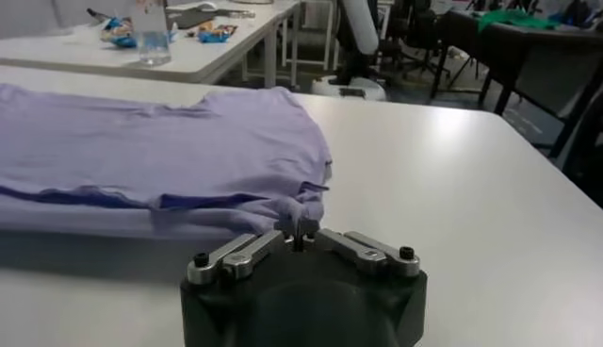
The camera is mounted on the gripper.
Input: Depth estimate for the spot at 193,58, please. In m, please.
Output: about 0.769 metres
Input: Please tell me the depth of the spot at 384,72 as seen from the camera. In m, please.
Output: about 3.590 metres
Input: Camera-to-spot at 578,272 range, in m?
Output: about 0.259 metres
